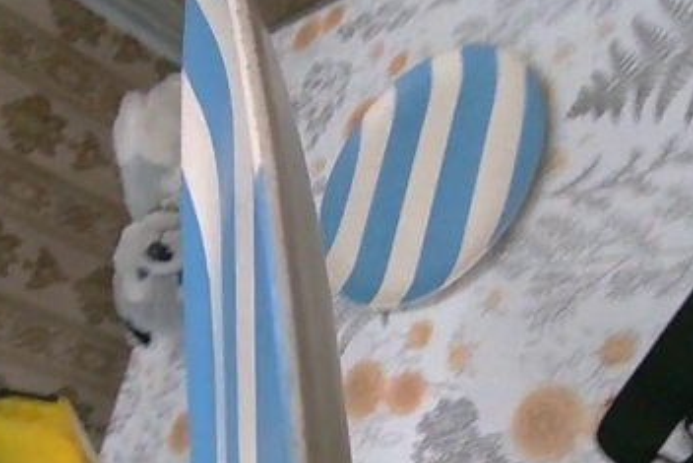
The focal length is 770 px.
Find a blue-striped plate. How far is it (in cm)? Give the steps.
Location: (436, 166)
Edges: (354, 300), (507, 54)
Apparent size = √((507 - 354)² + (300 - 54)²) = 290 px
Actual size ≈ 19.9 cm
Distance from the camera = focal length × actual size / apparent size = 770 × 19.9 / 290 = 52.8 cm
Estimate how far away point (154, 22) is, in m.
0.888
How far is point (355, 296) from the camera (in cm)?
54.9
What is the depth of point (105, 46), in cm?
86.9
